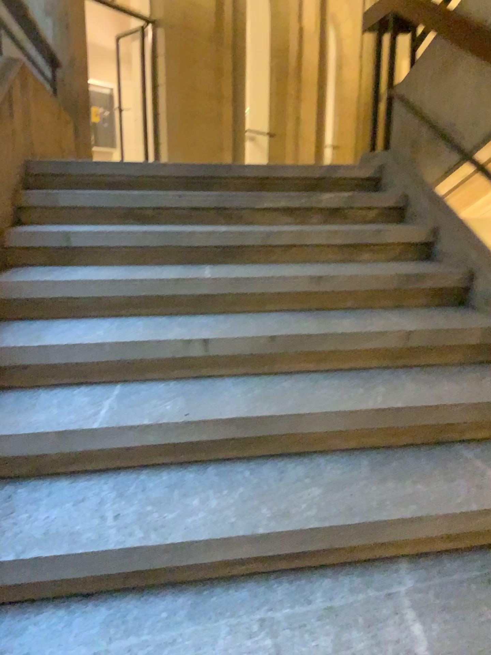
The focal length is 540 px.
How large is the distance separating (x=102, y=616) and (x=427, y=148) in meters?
2.72

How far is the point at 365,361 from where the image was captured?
1.97 metres

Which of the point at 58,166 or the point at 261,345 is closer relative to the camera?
the point at 261,345

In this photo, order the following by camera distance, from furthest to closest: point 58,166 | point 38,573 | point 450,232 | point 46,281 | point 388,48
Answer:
1. point 388,48
2. point 58,166
3. point 450,232
4. point 46,281
5. point 38,573

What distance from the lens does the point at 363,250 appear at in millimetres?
2561

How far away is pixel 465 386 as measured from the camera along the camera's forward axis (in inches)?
69.7

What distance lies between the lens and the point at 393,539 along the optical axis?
138cm

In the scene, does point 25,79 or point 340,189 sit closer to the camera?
point 25,79

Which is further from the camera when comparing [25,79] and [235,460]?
[25,79]

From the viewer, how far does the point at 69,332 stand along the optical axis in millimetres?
1831

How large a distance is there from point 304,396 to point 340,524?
44cm

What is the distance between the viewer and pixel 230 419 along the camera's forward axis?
1560 millimetres

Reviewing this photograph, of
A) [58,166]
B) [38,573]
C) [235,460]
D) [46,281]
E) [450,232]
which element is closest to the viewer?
[38,573]

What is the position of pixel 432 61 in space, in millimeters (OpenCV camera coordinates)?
(1034, -1425, 2996)

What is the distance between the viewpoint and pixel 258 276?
214 centimetres

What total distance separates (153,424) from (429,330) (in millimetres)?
1065

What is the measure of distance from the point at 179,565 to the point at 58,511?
1.05 feet

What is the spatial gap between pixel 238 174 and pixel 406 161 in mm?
946

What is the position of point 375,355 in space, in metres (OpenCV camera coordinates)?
(0.48, 0.13, 1.97)

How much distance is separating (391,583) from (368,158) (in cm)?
238

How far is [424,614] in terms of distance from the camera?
122 cm

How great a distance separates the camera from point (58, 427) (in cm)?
149

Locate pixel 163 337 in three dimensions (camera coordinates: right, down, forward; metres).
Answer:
(-0.27, 0.06, 1.85)
